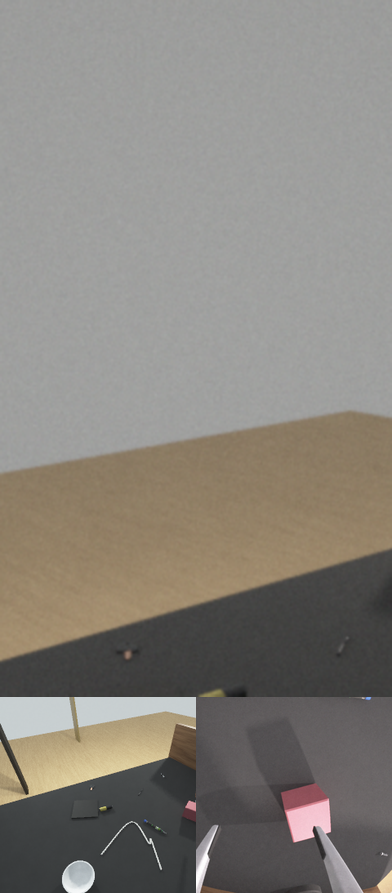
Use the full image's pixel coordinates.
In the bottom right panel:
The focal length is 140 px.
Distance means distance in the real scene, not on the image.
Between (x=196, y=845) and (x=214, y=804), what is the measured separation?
97 mm

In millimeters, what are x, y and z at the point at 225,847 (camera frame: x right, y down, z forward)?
(-106, 84, 201)

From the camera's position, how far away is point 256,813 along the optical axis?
0.601 feet

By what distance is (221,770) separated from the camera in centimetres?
15.1

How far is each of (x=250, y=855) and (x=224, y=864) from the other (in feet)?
0.193

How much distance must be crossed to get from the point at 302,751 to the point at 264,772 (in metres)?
0.050

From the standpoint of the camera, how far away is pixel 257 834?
7.80 inches

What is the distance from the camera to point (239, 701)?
123mm

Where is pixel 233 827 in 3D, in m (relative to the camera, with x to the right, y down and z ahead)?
(-0.084, 0.046, 0.187)

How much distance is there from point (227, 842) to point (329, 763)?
0.187 m

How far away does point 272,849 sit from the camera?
0.216 meters

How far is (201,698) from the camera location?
11.0cm

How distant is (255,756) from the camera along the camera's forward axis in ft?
0.500

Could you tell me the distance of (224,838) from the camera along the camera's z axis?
193mm

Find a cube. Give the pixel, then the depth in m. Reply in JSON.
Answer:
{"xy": [306, 811], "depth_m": 0.140}

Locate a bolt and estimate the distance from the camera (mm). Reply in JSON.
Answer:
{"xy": [382, 853], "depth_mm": 278}
